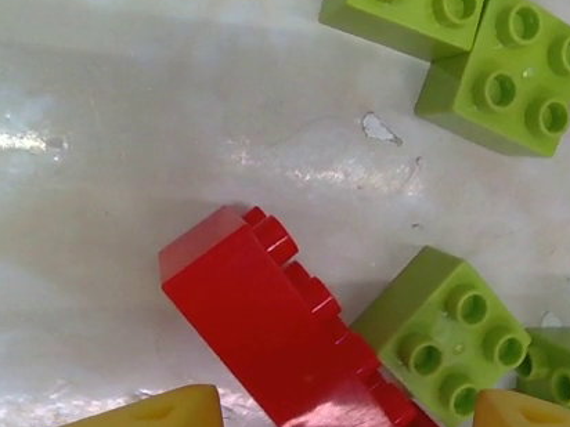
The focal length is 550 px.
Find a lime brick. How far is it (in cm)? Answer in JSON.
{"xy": [437, 328], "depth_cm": 13.0}
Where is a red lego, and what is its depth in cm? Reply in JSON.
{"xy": [264, 315], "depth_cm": 10.2}
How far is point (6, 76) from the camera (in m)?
0.110
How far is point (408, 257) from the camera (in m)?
0.146
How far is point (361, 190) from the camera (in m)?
0.139
